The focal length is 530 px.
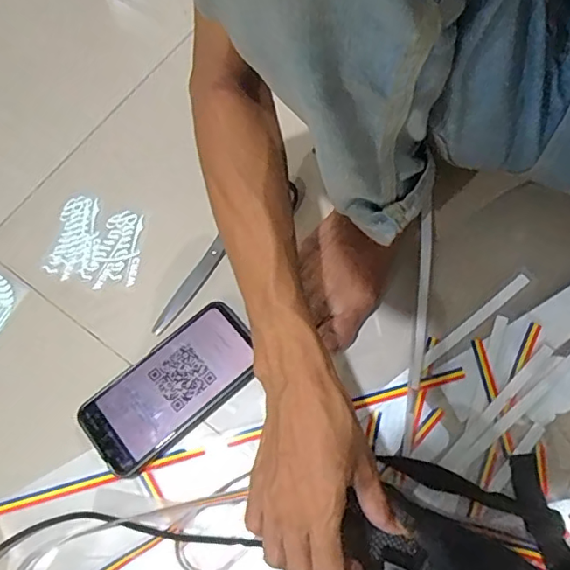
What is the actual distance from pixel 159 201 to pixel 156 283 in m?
0.097

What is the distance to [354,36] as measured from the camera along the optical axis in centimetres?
19.4

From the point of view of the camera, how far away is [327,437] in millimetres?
340

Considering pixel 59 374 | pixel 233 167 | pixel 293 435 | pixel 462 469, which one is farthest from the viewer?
pixel 59 374

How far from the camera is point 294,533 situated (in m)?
0.341

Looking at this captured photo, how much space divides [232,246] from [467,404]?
0.252 metres

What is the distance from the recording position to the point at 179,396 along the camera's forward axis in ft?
1.578

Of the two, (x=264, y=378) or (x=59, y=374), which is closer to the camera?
(x=264, y=378)

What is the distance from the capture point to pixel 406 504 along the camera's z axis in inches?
14.71

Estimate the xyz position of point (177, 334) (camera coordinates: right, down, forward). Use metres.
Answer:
(-0.101, 0.046, 0.501)

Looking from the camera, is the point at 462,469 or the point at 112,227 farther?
the point at 112,227

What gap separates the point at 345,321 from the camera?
0.484m

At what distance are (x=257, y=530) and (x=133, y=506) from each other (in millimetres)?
148

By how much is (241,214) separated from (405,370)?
210 mm

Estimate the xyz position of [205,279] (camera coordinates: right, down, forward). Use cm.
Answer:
(-8.0, -0.6, 53.4)

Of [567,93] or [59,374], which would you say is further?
[59,374]

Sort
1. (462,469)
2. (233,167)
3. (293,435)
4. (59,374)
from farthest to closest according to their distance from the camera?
1. (59,374)
2. (462,469)
3. (233,167)
4. (293,435)

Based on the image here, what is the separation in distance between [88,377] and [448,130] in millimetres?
410

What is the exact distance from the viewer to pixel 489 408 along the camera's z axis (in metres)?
0.467

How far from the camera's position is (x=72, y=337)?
1.766 feet

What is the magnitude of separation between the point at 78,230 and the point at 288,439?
35.4cm

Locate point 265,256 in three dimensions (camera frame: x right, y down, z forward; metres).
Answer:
(-0.014, -0.020, 0.380)

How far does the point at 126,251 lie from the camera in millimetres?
554
